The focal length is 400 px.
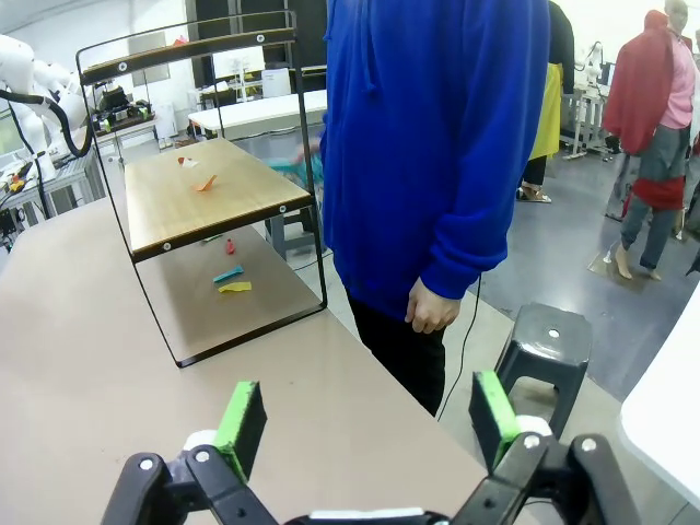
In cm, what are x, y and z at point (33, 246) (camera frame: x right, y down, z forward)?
(-80.0, -6.6, 75.9)

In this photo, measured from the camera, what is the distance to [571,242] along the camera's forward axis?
2.296m

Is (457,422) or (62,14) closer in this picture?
(457,422)

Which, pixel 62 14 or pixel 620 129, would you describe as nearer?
pixel 620 129

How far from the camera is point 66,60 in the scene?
3709mm

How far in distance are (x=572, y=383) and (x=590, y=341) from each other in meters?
0.155

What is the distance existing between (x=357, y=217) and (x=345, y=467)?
0.390 metres

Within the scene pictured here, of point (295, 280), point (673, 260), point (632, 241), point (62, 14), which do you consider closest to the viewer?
point (295, 280)

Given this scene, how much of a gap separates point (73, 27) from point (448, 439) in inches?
239.04

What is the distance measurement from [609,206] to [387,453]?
3.088m

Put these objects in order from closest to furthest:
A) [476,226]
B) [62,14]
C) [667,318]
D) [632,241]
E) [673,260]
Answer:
[476,226]
[667,318]
[632,241]
[673,260]
[62,14]

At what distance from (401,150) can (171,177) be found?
337 mm

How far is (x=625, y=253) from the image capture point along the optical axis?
191.8 centimetres

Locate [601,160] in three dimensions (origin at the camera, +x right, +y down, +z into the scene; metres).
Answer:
(2.883, -1.296, 3.760)

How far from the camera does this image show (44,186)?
160.3 cm

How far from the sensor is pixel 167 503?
85 mm

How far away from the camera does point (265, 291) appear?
0.561m

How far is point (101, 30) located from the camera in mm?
3883

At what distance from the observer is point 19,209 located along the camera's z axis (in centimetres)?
165.6

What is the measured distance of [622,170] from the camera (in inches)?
93.33

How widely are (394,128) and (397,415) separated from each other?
356 millimetres

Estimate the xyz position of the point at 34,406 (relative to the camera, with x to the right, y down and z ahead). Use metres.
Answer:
(-0.412, 0.174, 0.371)

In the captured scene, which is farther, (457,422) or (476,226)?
(457,422)
